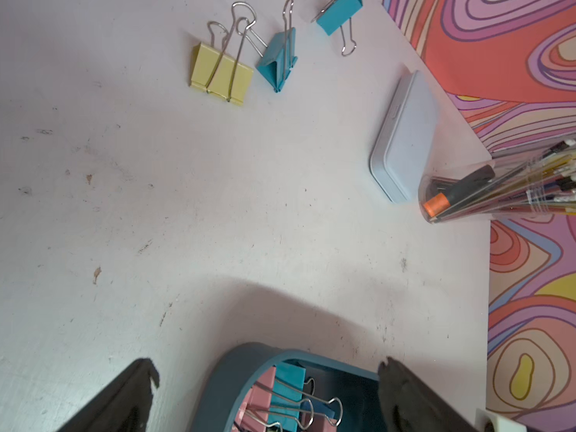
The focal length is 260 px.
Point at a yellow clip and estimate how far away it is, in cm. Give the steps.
Pixel: (205, 53)
Edge pixels: (194, 63), (248, 85)
Size in the image = √((248 − 194)² + (85 − 63)²) = 58 px
Actual size ≈ 5.0 cm
Distance from the camera = focal length × actual size ÷ size in the image = 260 × 5.0 ÷ 58 = 22.4 cm
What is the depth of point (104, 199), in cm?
18.5
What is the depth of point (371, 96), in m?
0.38
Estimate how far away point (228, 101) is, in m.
0.24
